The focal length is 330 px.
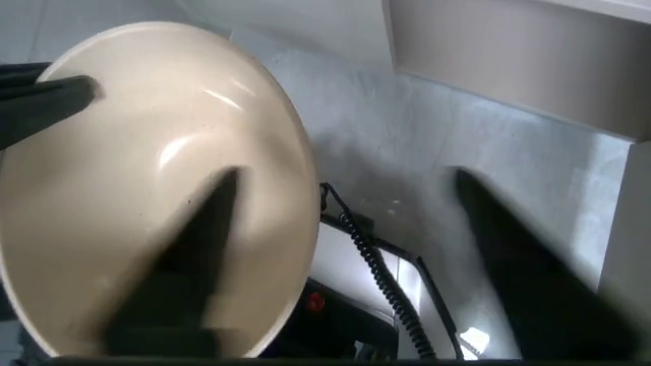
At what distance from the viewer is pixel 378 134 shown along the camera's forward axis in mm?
730

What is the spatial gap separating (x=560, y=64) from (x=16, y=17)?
81.7 cm

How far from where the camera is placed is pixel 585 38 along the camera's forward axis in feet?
1.744

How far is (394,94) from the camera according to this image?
724mm

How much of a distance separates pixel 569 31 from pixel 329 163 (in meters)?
0.490

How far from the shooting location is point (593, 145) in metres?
0.632

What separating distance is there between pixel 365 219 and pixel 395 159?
145mm

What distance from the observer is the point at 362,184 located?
73.6 centimetres

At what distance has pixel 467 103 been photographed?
691 mm

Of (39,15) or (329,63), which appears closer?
(39,15)

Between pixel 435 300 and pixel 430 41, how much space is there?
446mm

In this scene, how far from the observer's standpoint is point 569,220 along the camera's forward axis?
25.00 inches

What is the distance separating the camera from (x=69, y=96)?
0.167 meters

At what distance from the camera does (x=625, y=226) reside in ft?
1.627

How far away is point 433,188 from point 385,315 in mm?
318

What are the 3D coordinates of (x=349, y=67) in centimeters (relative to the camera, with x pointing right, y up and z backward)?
(5.6, 25.8, -74.6)

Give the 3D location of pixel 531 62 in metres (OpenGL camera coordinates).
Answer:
(0.349, 0.202, -0.557)

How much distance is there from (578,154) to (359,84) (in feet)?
1.492

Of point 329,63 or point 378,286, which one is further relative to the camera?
point 329,63

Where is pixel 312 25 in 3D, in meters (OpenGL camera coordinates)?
(-0.017, 0.236, -0.500)

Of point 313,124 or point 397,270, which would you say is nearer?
point 397,270
